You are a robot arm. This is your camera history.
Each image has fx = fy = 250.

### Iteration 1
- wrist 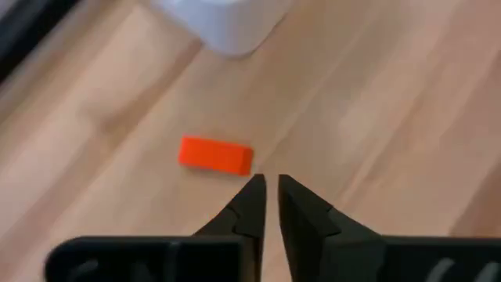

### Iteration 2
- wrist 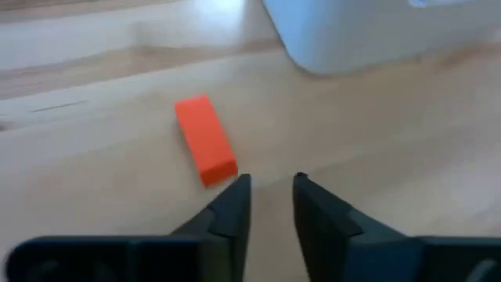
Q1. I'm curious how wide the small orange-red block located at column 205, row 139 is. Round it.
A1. 2 cm

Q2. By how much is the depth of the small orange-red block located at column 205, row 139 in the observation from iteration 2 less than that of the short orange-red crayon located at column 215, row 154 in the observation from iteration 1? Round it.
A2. 5 cm

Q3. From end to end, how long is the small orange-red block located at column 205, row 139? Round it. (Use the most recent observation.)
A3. 5 cm

